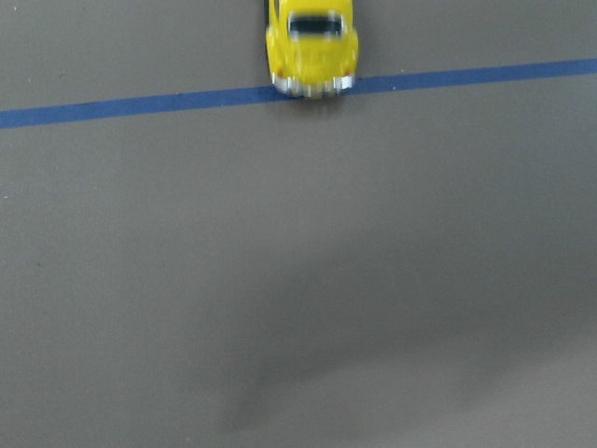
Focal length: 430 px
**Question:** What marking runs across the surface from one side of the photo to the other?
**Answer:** A straight blue stripe runs across it.

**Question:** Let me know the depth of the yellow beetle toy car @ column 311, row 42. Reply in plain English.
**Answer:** I'd say 20.7 centimetres.

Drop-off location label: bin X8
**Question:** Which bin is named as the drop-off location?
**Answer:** Bin X8

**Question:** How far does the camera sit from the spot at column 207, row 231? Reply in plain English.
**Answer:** Looks like 20.1 centimetres.

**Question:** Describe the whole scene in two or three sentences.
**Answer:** A yellow toy car sits at the top of the view, partly cut off by the edge of the photo. It is on a plain grey surface crossed by a blue stripe. Soft shadows fall across the otherwise empty lower part of the surface.

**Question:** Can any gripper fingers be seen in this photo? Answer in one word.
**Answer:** No

